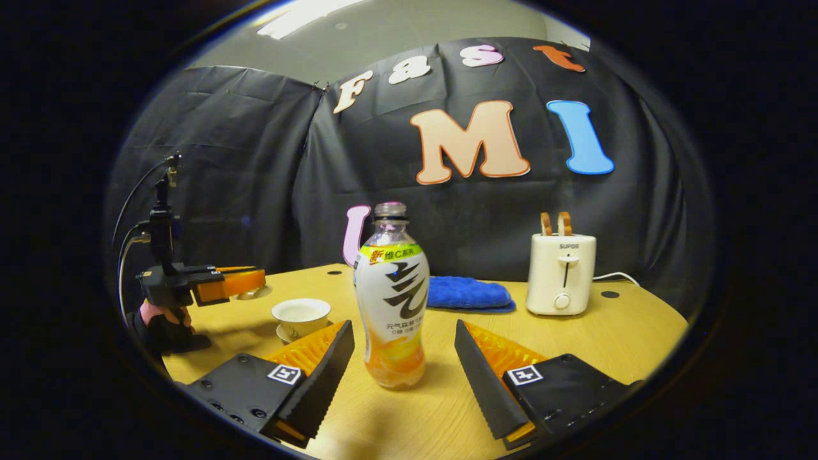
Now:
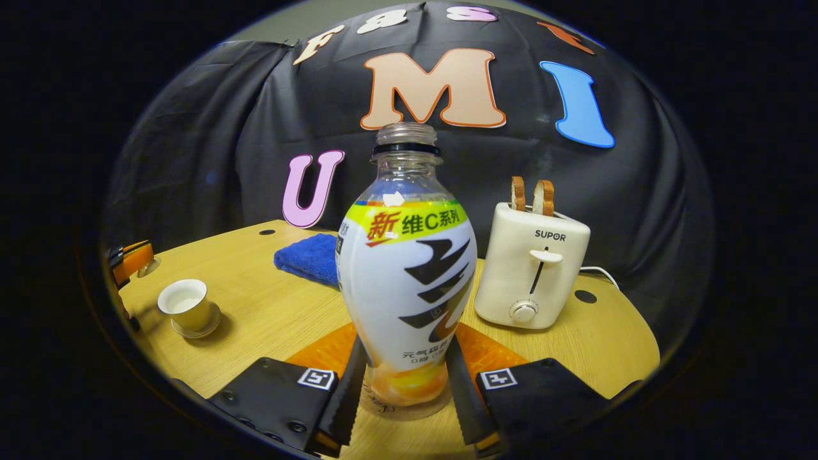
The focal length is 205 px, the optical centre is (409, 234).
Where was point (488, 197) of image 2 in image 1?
[526, 230]
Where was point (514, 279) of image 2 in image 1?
[551, 280]
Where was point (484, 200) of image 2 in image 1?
[523, 232]
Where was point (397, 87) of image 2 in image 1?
[443, 144]
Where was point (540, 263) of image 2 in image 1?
[566, 265]
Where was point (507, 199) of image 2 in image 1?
[539, 230]
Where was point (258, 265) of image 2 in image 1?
[343, 295]
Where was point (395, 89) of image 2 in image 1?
[441, 147]
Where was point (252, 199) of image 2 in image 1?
[312, 244]
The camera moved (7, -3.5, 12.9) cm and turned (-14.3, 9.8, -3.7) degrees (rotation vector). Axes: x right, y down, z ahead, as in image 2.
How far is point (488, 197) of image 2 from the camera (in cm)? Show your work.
Same point in image 1: (526, 230)
Lens distortion: too large to triangulate
Depth by eye ~ 45.3 cm
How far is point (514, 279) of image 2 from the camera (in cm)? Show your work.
Same point in image 1: (551, 280)
Lens distortion: too large to triangulate
Depth by eye ~ 21.2 cm
